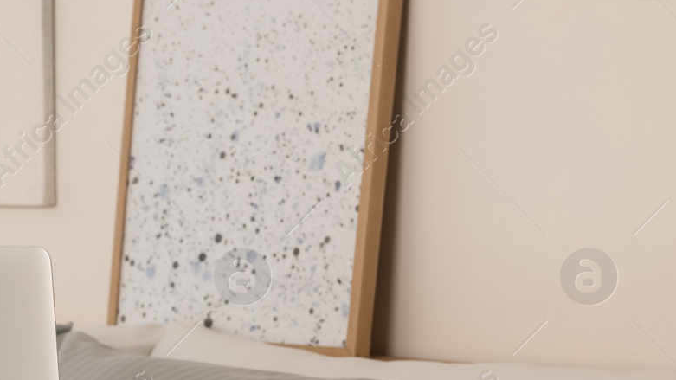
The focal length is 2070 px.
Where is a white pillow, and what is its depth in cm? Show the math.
Pixel: (125, 335)
Endpoints: (72, 330), (160, 338)
Size in pixels = sqrt((160 - 72)^2 + (338 - 330)^2) = 88 px
True size: about 10.1 cm
Distance from the camera = focal length * true size / size in pixels = 2070 * 10.1 / 88 = 237.6 cm
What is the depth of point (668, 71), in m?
2.00
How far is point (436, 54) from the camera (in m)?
2.18
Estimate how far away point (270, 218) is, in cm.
231.1
